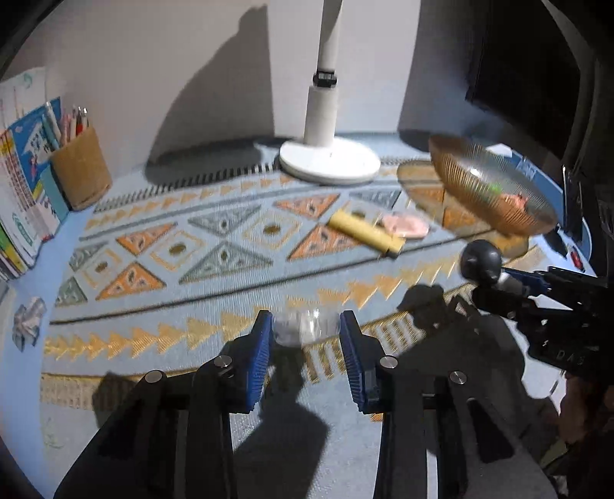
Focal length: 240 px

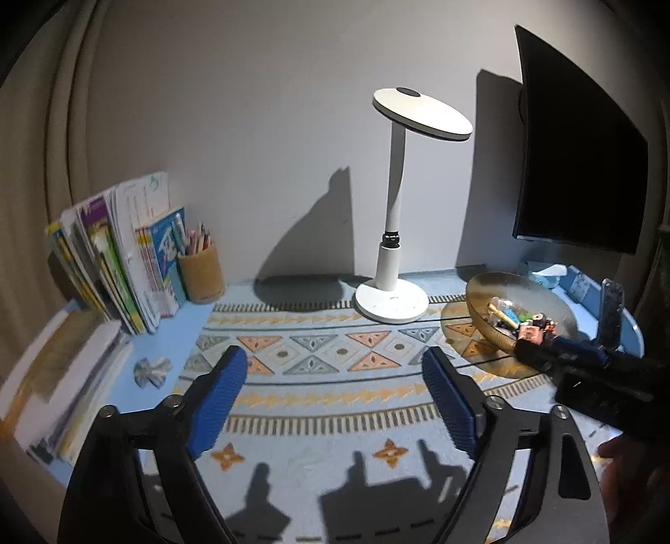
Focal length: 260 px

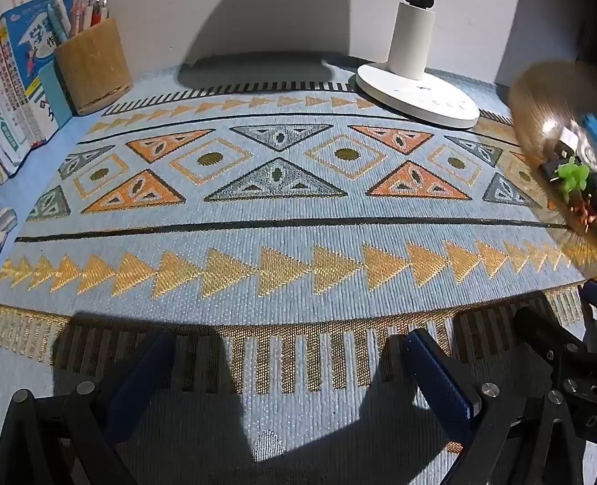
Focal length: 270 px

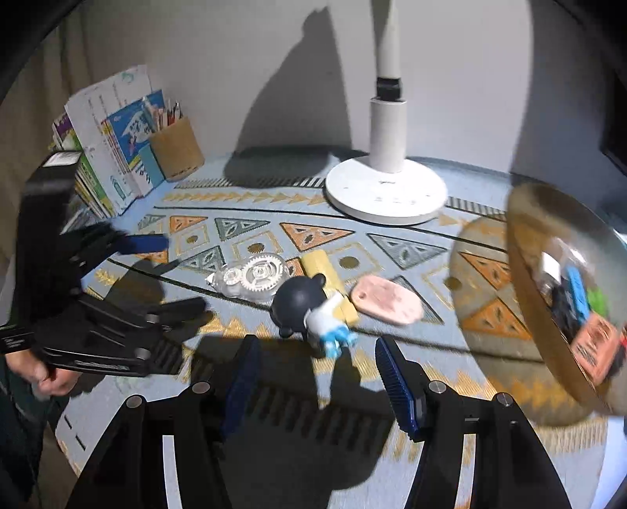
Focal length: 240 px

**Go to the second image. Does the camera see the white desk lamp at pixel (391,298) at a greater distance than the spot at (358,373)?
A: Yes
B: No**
A

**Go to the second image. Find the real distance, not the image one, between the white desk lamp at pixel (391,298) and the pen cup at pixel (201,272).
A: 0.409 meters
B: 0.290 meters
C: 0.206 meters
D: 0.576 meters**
A

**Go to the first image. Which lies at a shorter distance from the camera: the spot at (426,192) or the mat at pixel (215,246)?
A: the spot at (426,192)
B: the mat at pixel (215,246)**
B

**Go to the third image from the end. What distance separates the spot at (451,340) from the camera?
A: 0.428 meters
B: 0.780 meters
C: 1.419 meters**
A

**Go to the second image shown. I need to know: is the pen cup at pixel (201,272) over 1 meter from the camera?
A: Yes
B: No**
B

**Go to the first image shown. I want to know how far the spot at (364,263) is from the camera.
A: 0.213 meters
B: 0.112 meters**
A

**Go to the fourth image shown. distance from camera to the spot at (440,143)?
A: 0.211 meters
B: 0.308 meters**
B

